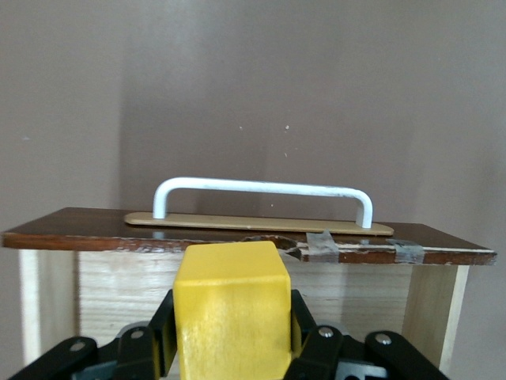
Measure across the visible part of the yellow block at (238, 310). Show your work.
Real size ≈ 4.9 cm
Edge pixels: (174, 312), (290, 310)
Size in pixels = √((290 − 174)² + (312 − 310)²) = 116 px
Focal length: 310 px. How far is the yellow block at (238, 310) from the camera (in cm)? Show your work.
Depth = focal length × real size ÷ size in pixels = 310 × 4.9 ÷ 116 = 13.1 cm
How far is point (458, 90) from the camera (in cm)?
38.0
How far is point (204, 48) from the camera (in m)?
0.336
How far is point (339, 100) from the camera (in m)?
0.365
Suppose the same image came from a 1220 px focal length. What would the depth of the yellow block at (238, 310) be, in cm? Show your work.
Depth = focal length × real size ÷ size in pixels = 1220 × 4.9 ÷ 116 = 51.5 cm
